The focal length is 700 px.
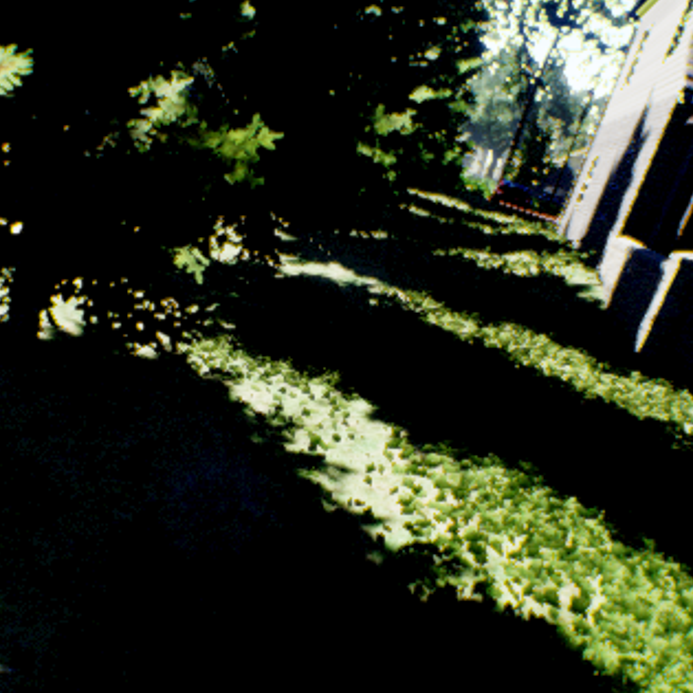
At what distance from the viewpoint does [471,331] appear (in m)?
10.8

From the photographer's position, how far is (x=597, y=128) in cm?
2277

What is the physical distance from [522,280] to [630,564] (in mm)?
9640

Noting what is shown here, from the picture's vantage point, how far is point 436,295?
12367 mm

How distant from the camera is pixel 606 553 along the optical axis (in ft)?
16.3

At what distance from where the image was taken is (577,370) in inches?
375

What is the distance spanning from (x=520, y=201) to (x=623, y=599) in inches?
1327

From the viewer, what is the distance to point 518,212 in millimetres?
28457

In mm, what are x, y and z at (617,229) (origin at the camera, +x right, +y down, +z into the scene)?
(5351, -2297, 14568)

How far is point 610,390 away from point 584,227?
10731 millimetres

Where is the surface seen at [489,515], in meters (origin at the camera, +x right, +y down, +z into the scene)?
(1.04, 1.26, 5.25)

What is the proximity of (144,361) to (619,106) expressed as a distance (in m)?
17.6

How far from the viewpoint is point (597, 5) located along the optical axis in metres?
54.0

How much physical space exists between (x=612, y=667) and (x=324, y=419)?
3.66 metres

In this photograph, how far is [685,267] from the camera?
9473mm

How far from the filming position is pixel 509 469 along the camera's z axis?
6217mm

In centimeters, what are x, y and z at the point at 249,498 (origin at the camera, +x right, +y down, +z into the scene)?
(-73, 114, 519)

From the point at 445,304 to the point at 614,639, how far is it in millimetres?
8089
